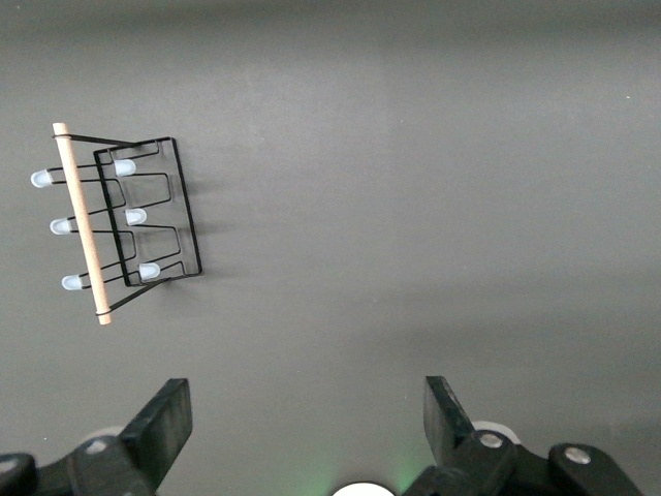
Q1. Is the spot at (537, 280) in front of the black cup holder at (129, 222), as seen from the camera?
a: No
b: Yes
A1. a

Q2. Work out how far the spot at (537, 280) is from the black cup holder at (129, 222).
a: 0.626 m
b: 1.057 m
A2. a

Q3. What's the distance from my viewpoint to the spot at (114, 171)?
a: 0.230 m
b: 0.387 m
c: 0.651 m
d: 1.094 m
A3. c

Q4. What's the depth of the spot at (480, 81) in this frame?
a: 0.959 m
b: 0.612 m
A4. b

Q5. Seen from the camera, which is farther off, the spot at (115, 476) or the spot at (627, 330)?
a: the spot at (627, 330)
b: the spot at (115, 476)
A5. a

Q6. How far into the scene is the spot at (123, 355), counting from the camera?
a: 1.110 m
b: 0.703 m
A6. b

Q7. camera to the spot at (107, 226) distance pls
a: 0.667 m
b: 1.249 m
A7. a

